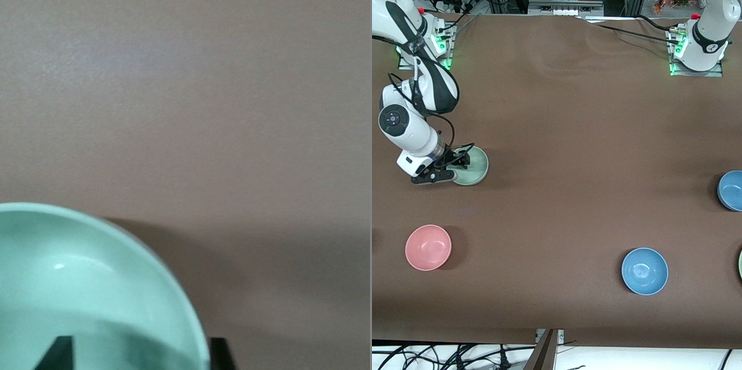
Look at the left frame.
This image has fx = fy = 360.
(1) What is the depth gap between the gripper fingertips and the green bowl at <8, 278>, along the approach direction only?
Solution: 1.7 cm
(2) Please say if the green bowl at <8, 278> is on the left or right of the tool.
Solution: left
